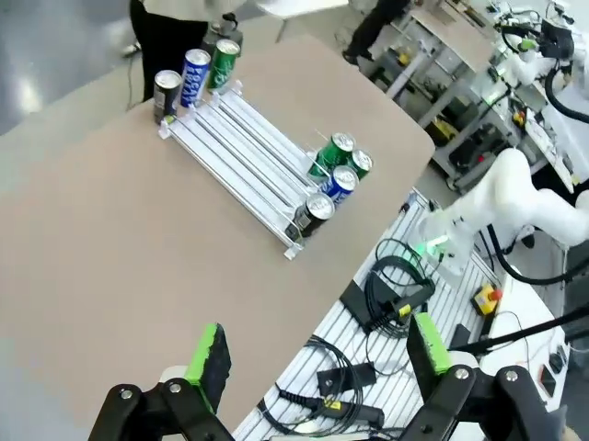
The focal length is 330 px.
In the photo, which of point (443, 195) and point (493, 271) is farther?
point (443, 195)

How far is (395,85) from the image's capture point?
204.6 cm

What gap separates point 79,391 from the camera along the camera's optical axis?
401 millimetres

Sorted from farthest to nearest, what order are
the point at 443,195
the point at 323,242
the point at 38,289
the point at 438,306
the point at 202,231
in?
the point at 443,195
the point at 438,306
the point at 323,242
the point at 202,231
the point at 38,289

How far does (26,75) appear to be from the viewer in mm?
1470

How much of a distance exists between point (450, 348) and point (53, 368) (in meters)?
0.967

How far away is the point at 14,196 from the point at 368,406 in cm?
87.9

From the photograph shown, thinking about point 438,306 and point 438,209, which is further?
point 438,209

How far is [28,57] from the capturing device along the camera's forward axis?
5.001ft

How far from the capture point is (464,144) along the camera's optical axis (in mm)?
2423

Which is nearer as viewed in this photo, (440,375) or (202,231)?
(440,375)

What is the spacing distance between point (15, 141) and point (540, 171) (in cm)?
351.2

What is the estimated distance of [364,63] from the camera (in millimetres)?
2731

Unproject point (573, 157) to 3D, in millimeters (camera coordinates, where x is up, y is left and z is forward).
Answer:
(497, -2082, 1814)

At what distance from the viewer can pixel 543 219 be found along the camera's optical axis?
2.248 ft

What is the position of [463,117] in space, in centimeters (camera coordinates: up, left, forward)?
(90.9, -143.4, 247.8)

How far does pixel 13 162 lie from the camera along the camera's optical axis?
4.149ft

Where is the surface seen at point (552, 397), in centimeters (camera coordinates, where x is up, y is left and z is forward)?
(-63.8, -95.1, 83.2)

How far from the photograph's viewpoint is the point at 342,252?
70.0 cm

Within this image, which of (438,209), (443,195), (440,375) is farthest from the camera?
(443,195)

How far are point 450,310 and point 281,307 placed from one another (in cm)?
62.0

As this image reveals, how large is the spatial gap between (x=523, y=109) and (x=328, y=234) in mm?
2207

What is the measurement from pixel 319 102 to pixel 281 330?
615 mm
